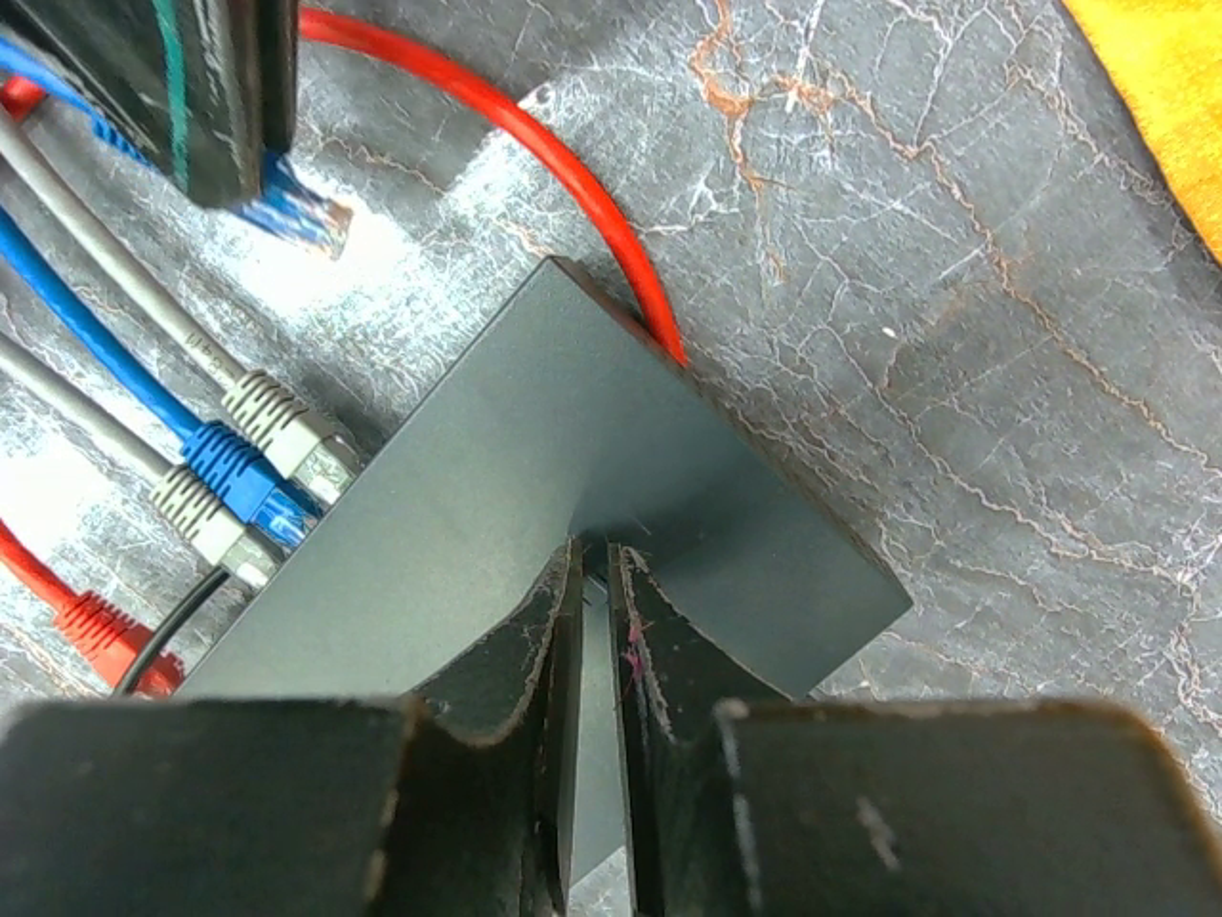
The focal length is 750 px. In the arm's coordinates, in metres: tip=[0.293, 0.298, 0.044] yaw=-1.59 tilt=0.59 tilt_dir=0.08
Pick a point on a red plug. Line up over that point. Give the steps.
Red plug: at (104, 635)
Going straight down, the gripper lands at: (597, 564)
Error right in the image ≈ -0.120 m
Error up in the image ≈ -0.028 m
Image right, in the arm's axes = (cos(yaw), sin(yaw)) = (cos(-1.59), sin(-1.59)) = (-0.019, -1.000)
Image up, in the arm's axes = (-sin(yaw), cos(yaw)) = (1.000, -0.019)
Move = error right × image right + error up × image up = -0.120 × (-0.019, -1.000) + (-0.028) × (1.000, -0.019) = (-0.026, 0.121) m
Goal = tip + move = (0.293, 0.298) + (-0.026, 0.121) = (0.267, 0.419) m
Distance to move = √((-0.026)² + 0.121²) = 0.124 m
Lined up already (within 0.02 m)? 0.124 ≥ 0.02, so no
